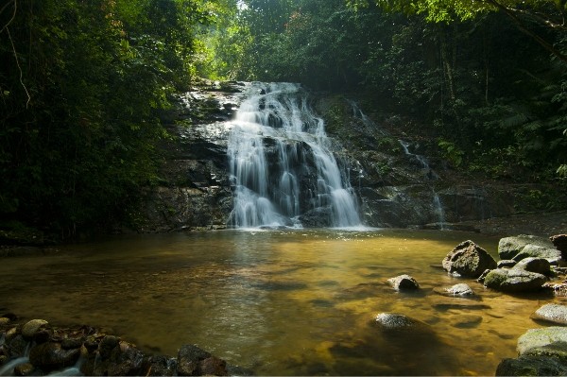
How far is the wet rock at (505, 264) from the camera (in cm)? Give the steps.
Endpoints: (496, 263), (517, 262)
Actual size ≈ 32.8 cm
Size in the image = sqrt((517 - 496)^2 + (263 - 262)^2) = 21 px
Focal length ≈ 400 px
Distance from the camera = focal length * actual size / size in the image = 400 * 32.8 / 21 = 624.8 cm
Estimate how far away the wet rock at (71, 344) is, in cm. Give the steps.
Endpoints: (61, 344), (81, 342)
Actual size ≈ 16.6 cm
Size in the image = sqrt((81 - 61)^2 + (344 - 342)^2) = 20 px
Distance from the camera = focal length * actual size / size in the image = 400 * 16.6 / 20 = 332.0 cm
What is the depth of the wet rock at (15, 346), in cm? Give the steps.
Endpoints: (3, 344), (27, 344)
Actual size ≈ 19.8 cm
Size in the image = 27 - 3 = 24 px
Distance from the camera = focal length * actual size / size in the image = 400 * 19.8 / 24 = 330.0 cm
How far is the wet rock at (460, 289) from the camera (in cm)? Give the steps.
Endpoints: (443, 290), (472, 290)
Actual size ≈ 36.0 cm
Size in the image = 472 - 443 = 29 px
Distance from the camera = focal length * actual size / size in the image = 400 * 36.0 / 29 = 496.6 cm
